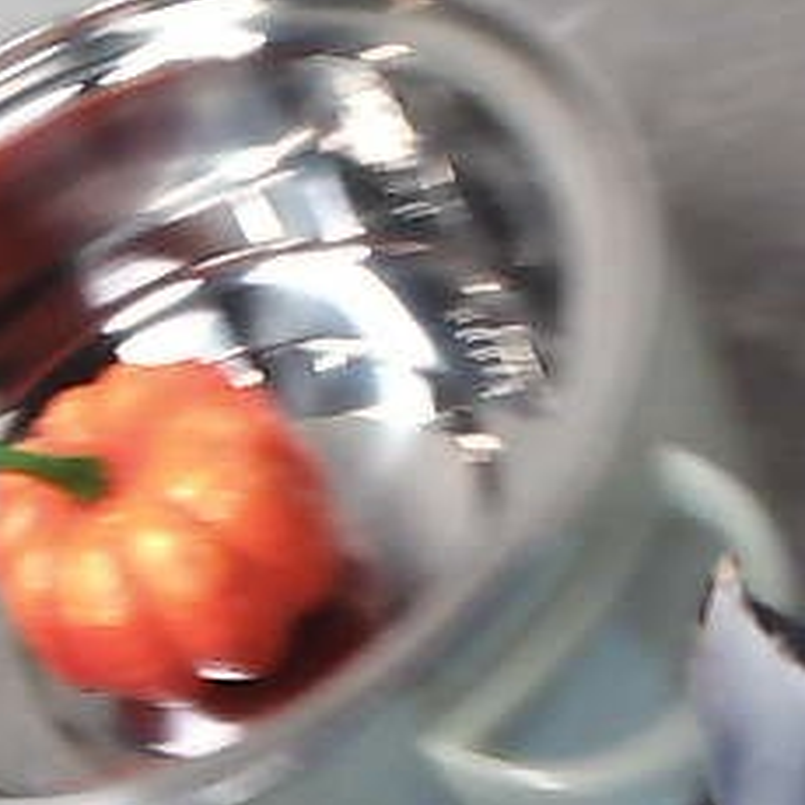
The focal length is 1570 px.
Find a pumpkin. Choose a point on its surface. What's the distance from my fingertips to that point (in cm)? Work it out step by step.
Where the fingertips would meet: pixel (219, 621), depth ≈ 13.4 cm
Pumpkin: pixel (162, 526), depth ≈ 33.8 cm
Ahead = object depth - fingertip depth = 33.8 - 13.4 = 20.4 cm
Right of the fingertips ≈ -1.2 cm
Down from the fingertips ≈ 1.9 cm
Straight-line distance = √(ahead² + right² + down²) = √(20.4² + (-1.2)² + 1.9²) = 20.5 cm
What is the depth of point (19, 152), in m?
0.424
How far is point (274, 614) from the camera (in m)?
0.341
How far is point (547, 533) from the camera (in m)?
0.267
